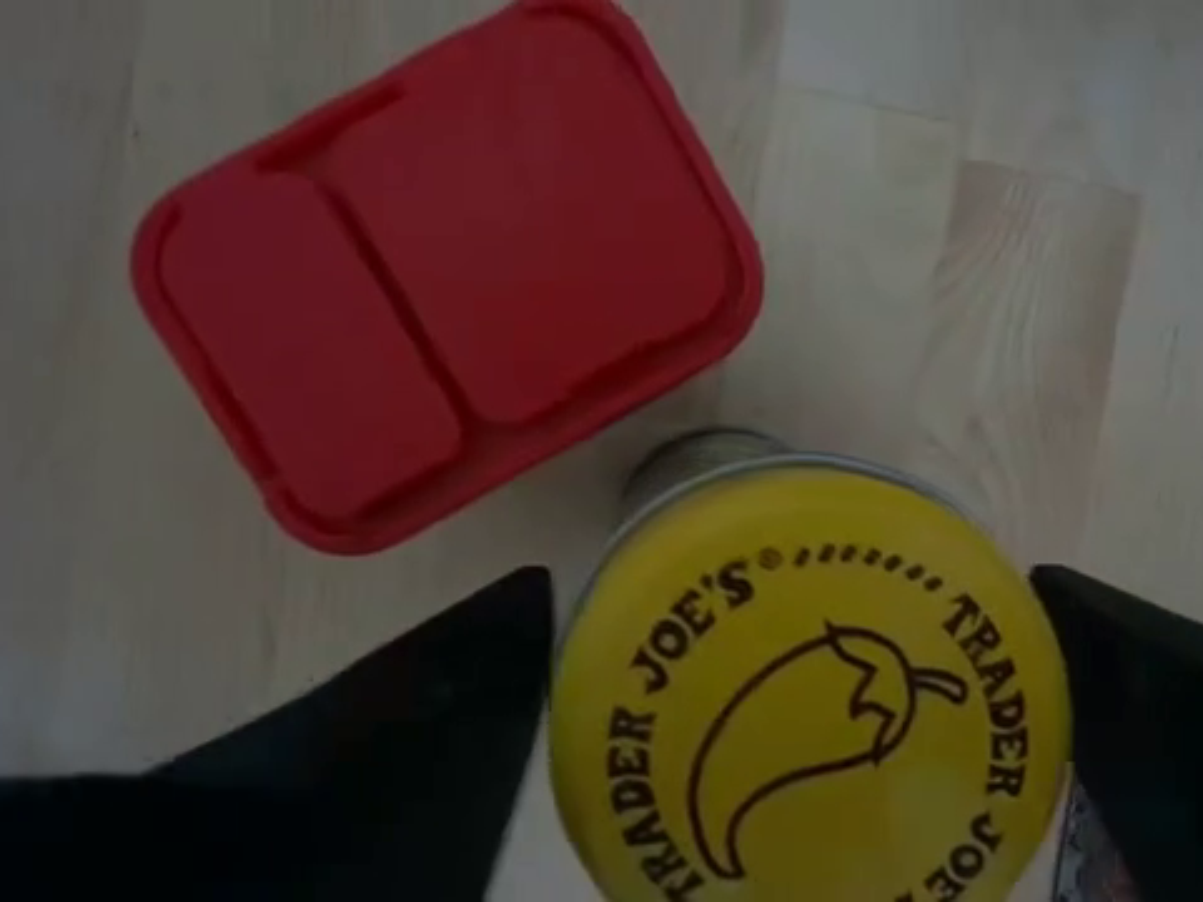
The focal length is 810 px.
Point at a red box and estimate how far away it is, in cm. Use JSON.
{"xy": [447, 264], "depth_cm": 8.9}
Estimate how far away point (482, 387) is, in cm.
9.1
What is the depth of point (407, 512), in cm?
9.3
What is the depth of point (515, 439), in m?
0.094
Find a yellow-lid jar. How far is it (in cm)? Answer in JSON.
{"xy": [810, 690], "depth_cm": 6.9}
